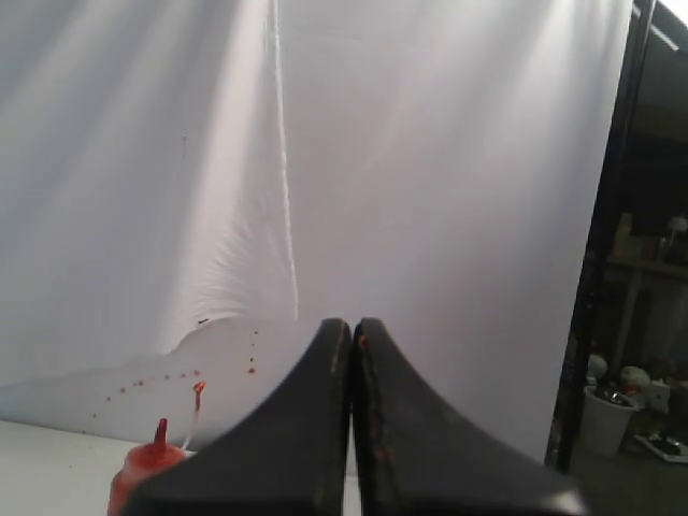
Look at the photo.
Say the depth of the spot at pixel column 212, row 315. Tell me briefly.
30.6 inches.
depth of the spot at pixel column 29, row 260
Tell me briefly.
It's roughly 29.1 inches from the lens.
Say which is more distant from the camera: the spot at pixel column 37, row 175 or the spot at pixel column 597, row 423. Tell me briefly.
That would be the spot at pixel column 597, row 423.
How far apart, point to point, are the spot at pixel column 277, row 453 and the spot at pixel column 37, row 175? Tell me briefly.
About 30.6 inches apart.
